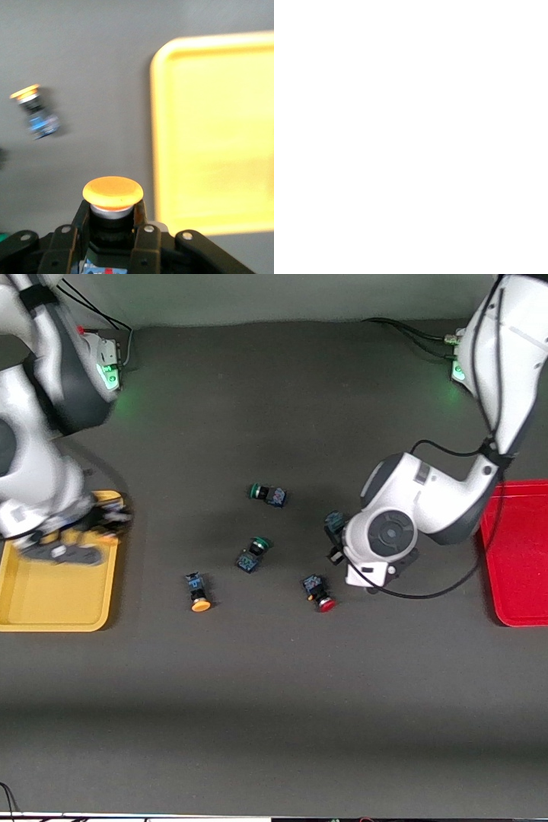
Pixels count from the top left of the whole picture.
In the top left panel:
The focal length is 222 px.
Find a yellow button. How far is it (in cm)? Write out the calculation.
Pixel: (112, 193)
Edges: (82, 193), (143, 193)
Size in pixels = 143 - 82 = 61 px
Physical size ~ 4.0 cm
Depth = focal length * physical size / size in pixels = 222 * 4.0 / 61 = 14.6 cm
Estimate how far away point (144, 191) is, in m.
0.410
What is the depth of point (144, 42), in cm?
34.3
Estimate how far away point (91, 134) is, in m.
0.381
